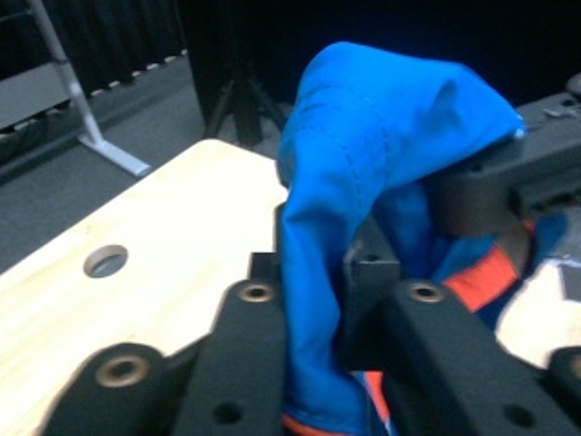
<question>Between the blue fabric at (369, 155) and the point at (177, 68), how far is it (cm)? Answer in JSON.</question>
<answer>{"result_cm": 257.9}</answer>
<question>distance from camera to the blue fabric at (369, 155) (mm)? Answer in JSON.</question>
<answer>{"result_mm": 88}</answer>
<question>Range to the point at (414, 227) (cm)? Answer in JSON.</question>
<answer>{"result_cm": 11.1}</answer>
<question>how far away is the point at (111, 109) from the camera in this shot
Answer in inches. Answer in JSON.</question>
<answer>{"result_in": 80.1}</answer>
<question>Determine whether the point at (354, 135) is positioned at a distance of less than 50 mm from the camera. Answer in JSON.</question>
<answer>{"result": false}</answer>
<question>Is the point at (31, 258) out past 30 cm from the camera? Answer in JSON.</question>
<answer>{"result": true}</answer>
